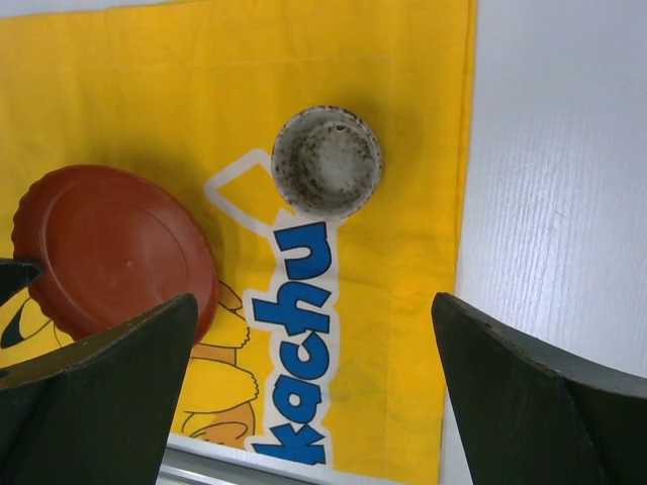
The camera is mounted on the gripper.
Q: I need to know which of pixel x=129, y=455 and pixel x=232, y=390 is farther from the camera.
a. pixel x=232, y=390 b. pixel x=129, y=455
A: a
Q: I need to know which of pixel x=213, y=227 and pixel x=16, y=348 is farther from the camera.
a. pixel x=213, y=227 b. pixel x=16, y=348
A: b
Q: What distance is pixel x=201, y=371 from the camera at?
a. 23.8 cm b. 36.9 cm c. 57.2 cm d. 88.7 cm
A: b
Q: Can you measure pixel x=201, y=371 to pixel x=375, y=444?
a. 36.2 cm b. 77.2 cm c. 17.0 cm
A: c
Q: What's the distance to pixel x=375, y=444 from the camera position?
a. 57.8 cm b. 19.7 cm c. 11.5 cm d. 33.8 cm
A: d
